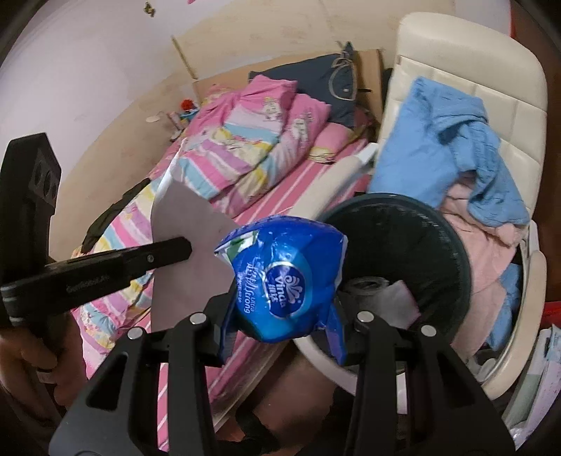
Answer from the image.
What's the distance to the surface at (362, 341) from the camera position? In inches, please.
Around 2.7 inches
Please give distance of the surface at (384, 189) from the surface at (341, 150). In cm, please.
Around 46.6 centimeters
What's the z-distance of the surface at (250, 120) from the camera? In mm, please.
Around 867 millimeters
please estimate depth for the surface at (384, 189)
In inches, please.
Around 16.6 inches
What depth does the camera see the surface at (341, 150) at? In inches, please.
Around 32.6 inches
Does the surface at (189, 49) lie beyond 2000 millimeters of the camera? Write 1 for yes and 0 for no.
0
